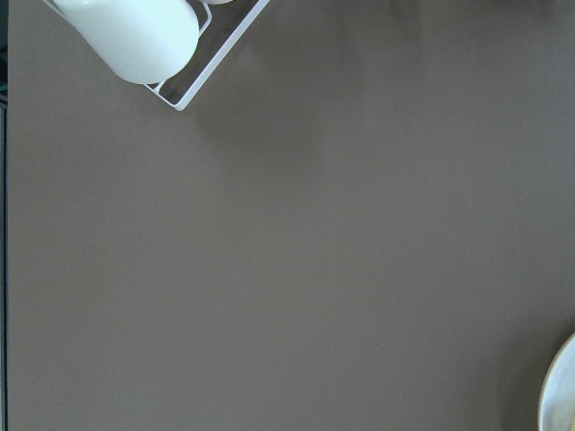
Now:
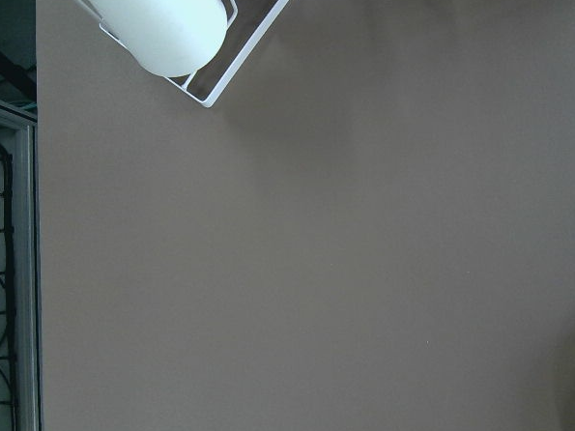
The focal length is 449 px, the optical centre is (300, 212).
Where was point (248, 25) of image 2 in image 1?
[222, 32]
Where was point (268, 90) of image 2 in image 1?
[239, 97]
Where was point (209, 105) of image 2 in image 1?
[181, 109]
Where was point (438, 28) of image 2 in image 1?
[405, 45]
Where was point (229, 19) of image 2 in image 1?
[202, 27]
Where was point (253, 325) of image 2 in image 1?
[218, 325]
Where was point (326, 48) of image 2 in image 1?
[297, 59]
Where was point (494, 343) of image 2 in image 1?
[444, 347]
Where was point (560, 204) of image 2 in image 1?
[511, 219]
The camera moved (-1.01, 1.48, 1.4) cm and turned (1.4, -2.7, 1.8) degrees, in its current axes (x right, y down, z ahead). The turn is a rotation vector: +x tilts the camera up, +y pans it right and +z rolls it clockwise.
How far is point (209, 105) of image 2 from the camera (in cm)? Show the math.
Match in image 1: (181, 109)
Lens distortion: small
With the camera's turn undone = (181, 109) rotated by (-1.4, 2.7, -1.8) degrees = (201, 125)
Parallax in y = 125 - 105 = 20 px
Pixels from centre = 125 - 212 = -87 px
Depth = (focal length · move down - pixels from centre · move ahead) / parallax = (449 · 1.48 - (-87) · 1.4) / 20 = (664.52 - (-121.8)) / 20 = 786.32 / 20 = 39.3 cm
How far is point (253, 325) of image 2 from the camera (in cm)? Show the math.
Match in image 1: (218, 325)
Lens distortion: small
With the camera's turn undone = (218, 325) rotated by (-1.4, 2.7, -1.8) degrees = (243, 338)
Parallax in y = 338 - 325 = 13 px
Pixels from centre = 338 - 212 = 126 px
Depth = (focal length · move down - pixels from centre · move ahead) / parallax = (449 · 1.48 - 126 · 1.4) / 13 = (664.52 - 176.4) / 13 = 488.12 / 13 = 37.5 cm
